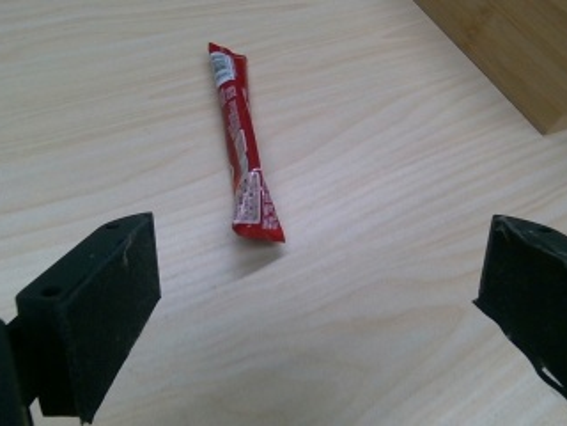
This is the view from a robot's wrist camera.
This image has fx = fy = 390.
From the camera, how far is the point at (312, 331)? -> Roughly 6.7 in from the viewpoint.
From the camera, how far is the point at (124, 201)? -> Roughly 7.7 in from the viewpoint.
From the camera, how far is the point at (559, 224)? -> Roughly 8.3 in from the viewpoint.
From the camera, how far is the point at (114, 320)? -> Roughly 3.0 in from the viewpoint.
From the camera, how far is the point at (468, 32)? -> Roughly 11.0 in from the viewpoint.
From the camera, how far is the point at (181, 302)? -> Roughly 6.7 in from the viewpoint.
